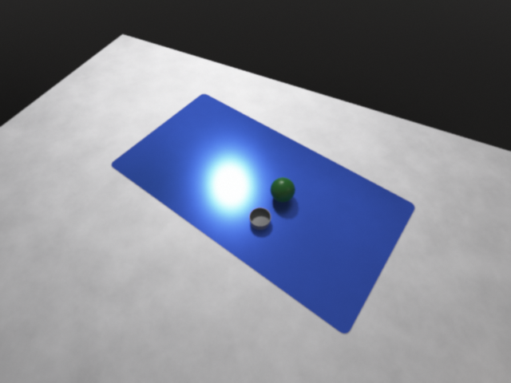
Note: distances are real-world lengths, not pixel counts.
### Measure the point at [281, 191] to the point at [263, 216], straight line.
5.0 cm.

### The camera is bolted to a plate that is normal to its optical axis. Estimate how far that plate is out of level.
34°.

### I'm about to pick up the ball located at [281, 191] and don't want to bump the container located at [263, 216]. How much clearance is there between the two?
2.2 cm.

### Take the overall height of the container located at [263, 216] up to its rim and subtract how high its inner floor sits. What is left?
1.1 cm.

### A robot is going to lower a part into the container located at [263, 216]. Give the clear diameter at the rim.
3.1 cm.

